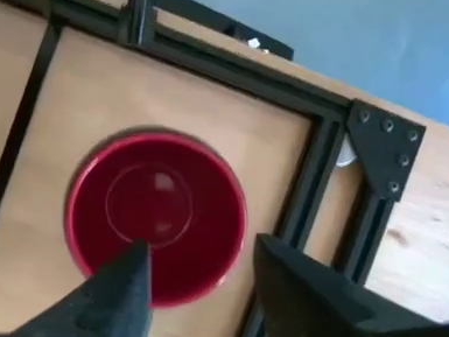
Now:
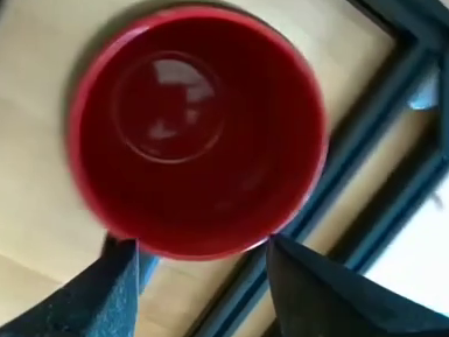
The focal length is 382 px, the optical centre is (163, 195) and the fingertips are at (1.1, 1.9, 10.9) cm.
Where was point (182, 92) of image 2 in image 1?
[156, 190]
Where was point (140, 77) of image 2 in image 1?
[121, 189]
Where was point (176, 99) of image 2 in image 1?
[152, 196]
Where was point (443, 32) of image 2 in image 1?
[340, 108]
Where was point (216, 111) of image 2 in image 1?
[184, 200]
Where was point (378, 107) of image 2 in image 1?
[312, 170]
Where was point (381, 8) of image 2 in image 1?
[288, 103]
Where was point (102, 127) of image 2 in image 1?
[100, 230]
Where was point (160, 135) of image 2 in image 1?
[146, 227]
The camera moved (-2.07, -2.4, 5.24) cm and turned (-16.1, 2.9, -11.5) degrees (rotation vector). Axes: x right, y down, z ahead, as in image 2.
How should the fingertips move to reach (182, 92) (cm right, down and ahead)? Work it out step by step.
Same point in image 1: (156, 190)
Lens distortion: small
Corrected for the turn = (156, 190) rotated by (16.1, -2.9, 11.5) degrees = (148, 77)
Parallax in x = 148 − 182 = -34 px
Pixels from centre = 148 − 163 = -15 px
Depth = (focal length × move right − pixels from centre × move ahead) / parallax = (382 × (-2.07) − (-15) × 5.24) / (-34) = (-790.74 − (-78.6)) / (-34) = -712.14 / (-34) = 20.9 cm
Right of the camera = (x − centre x) × depth / focal length = (182 − 163) × 20.9 / 382 = 1.0 cm
Down from the camera = (y − centre y) × depth / focal length = (92 − 195) × 20.9 / 382 = -5.6 cm
From the fingertips = (right, down, depth) − fingertips = (1.0, -5.6, 20.9) − (1.1, 1.9, 10.9) = (-0.1, -7.5, 10.0) cm
Between the fingers? no
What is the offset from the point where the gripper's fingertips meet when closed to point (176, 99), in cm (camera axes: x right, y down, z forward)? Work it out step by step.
Same point in image 1: (152, 196)
Lens distortion: small
Corrected for the turn = (152, 196) rotated by (16.1, -2.9, 11.5) degrees = (143, 82)
Parallax in x = 143 − 176 = -33 px
Pixels from centre = 143 − 163 = -20 px
Depth = (focal length × move right − pixels from centre × move ahead) / parallax = (382 × (-2.07) − (-20) × 5.24) / (-33) = (-790.74 − (-104.8)) / (-33) = -685.94 / (-33) = 20.8 cm
Right of the camera = (x − centre x) × depth / focal length = (176 − 163) × 20.8 / 382 = 0.7 cm
Down from the camera = (y − centre y) × depth / focal length = (99 − 195) × 20.8 / 382 = -5.2 cm
From the fingertips = (right, down, depth) − fingertips = (0.7, -5.2, 20.8) − (1.1, 1.9, 10.9) = (-0.4, -7.1, 9.9) cm
Between the fingers? no
